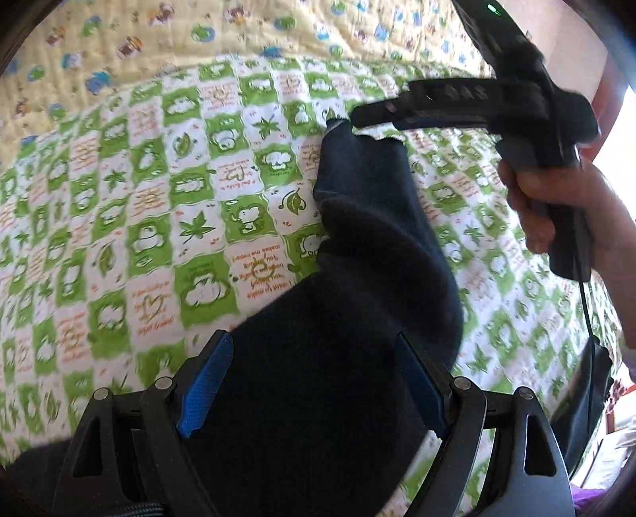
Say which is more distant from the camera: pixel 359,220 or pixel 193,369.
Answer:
pixel 359,220
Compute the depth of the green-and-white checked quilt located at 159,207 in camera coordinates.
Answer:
about 0.166 metres
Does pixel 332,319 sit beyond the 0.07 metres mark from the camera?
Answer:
yes
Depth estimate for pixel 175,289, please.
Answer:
about 0.147 metres
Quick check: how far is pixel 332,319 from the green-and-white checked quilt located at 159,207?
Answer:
about 0.158 metres
